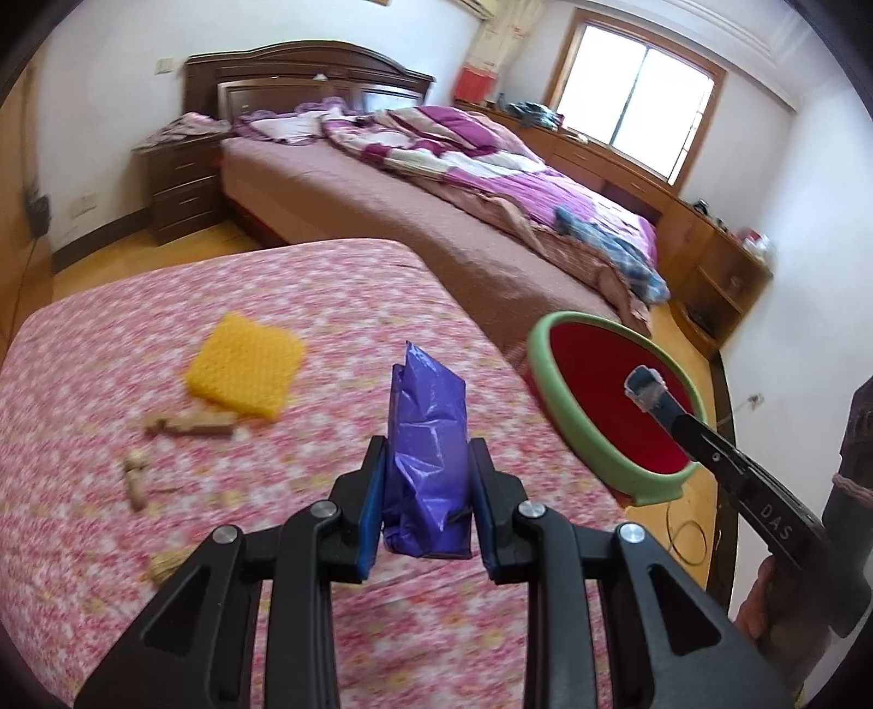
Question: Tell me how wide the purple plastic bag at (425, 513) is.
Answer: 0.026 meters.

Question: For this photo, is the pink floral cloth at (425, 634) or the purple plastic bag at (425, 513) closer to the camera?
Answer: The purple plastic bag.

